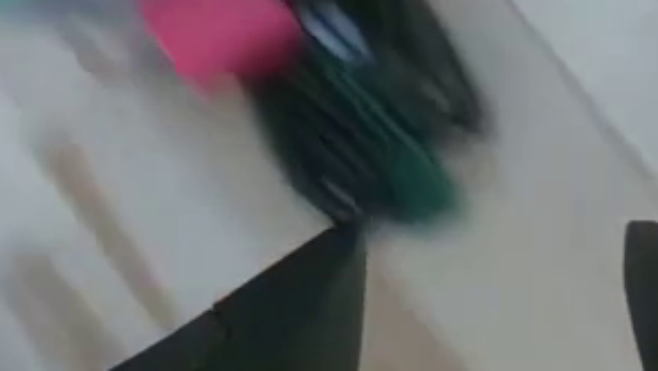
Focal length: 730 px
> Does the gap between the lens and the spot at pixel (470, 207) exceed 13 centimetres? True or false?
true
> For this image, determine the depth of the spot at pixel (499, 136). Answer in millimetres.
259 millimetres
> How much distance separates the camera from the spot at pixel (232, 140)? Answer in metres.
0.282 metres
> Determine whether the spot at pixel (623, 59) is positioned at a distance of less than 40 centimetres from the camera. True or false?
true
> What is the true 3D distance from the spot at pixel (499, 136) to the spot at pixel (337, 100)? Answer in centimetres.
6.1 centimetres
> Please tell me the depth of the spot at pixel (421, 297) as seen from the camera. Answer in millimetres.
267 millimetres
